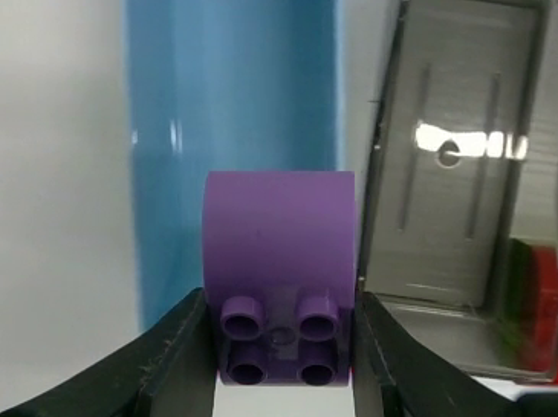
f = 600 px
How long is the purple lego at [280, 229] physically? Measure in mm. 49
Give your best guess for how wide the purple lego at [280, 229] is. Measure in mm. 32
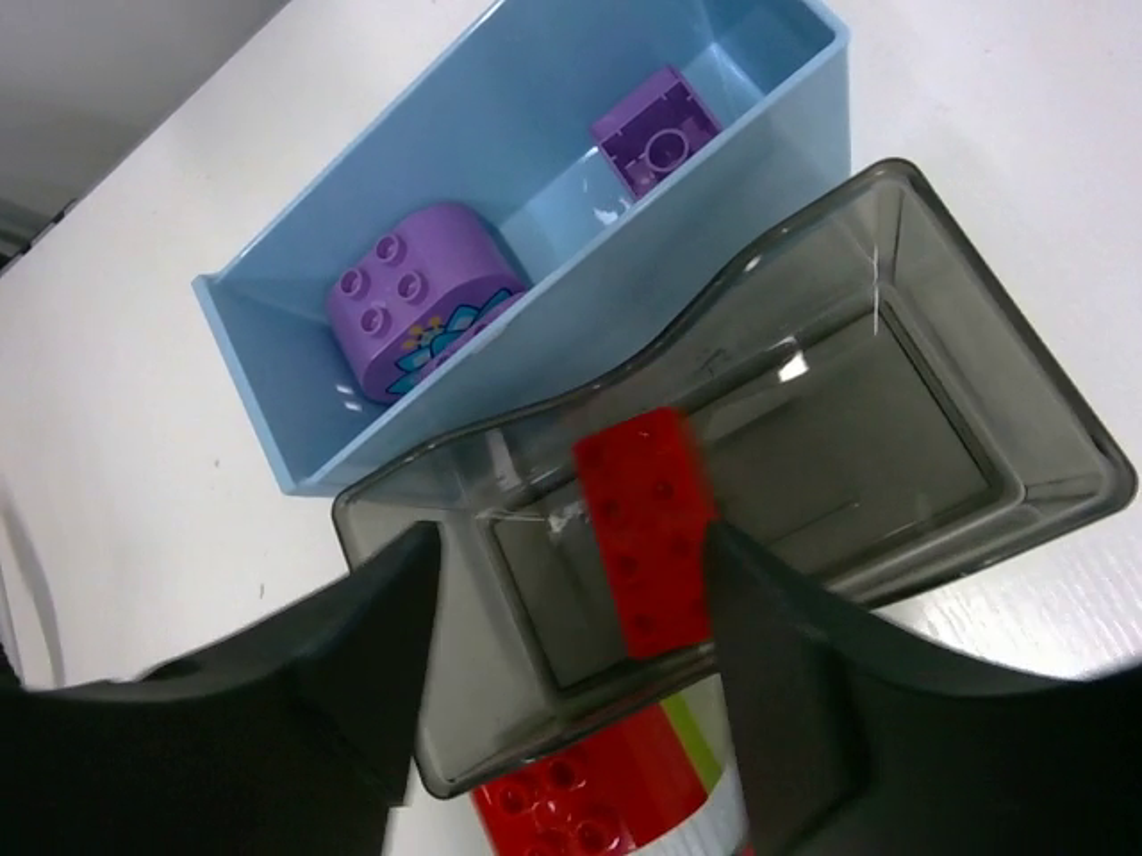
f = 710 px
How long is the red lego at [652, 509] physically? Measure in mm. 63
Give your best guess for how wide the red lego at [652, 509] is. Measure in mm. 32
